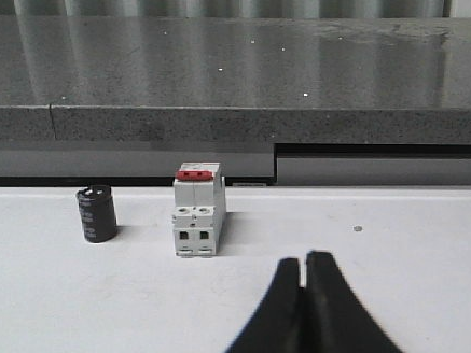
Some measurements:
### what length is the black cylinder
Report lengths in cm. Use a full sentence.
Measured along its longest side, the black cylinder is about 5.3 cm.

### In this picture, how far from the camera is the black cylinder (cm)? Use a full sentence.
From the viewpoint of this photo, the black cylinder is 47.6 cm away.

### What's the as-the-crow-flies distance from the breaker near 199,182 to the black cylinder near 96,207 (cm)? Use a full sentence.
The distance from the breaker near 199,182 to the black cylinder near 96,207 is 10.0 cm.

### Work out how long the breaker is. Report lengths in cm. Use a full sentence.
Measured end to end, the breaker is approximately 8.2 cm.

